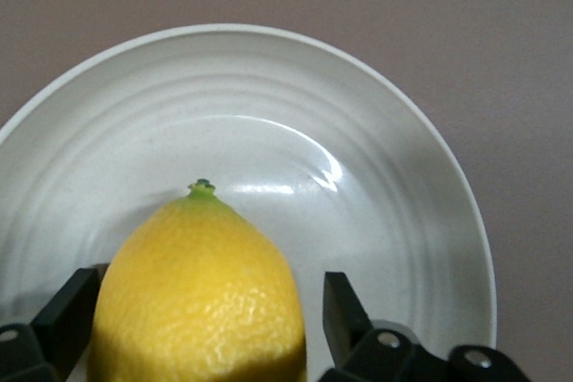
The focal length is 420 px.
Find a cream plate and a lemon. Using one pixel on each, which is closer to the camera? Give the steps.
Cream plate: pixel (213, 88), depth ≈ 16.1 cm
Lemon: pixel (196, 306), depth ≈ 10.1 cm
Comparison: 10.1 < 16.1
Answer: lemon
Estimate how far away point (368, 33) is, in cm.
19.7
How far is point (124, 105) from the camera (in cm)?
15.1
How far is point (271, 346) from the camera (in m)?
0.103
